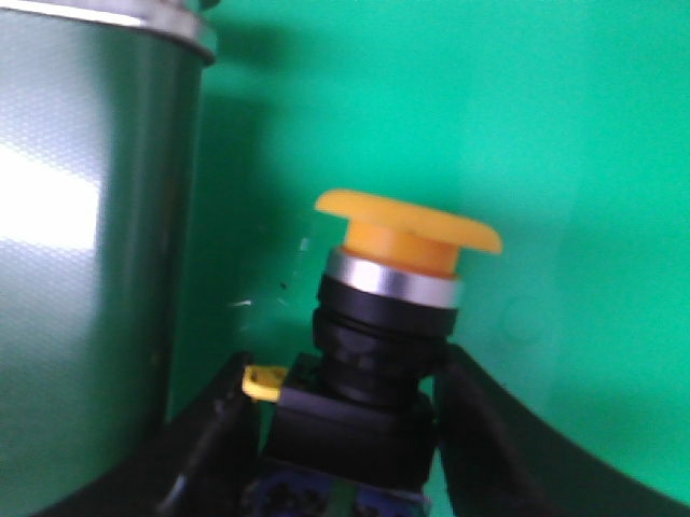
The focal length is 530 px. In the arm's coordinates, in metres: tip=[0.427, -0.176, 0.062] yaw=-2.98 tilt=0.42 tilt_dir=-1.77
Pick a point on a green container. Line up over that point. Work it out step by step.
Green container: at (99, 85)
Where the gripper would land: (352, 390)
Error right in the picture ≈ -0.045 m
Error up in the picture ≈ 0.060 m
Picture right, in the arm's axes = (cos(yaw), sin(yaw)) = (cos(-2.98), sin(-2.98)) = (-0.987, -0.161)
Picture up, in the arm's axes = (-sin(yaw), cos(yaw)) = (0.161, -0.987)
Move = error right · picture right + error up · picture up = -0.045 · (-0.987, -0.161) + 0.060 · (0.161, -0.987) = (0.054, -0.052) m
Goal = tip + move = (0.427, -0.176) + (0.054, -0.052) = (0.481, -0.228) m
Distance to move = √(0.054² + (-0.052)²) = 0.075 m
Already lined up (within 0.02 m)? 0.075 ≥ 0.02, so no
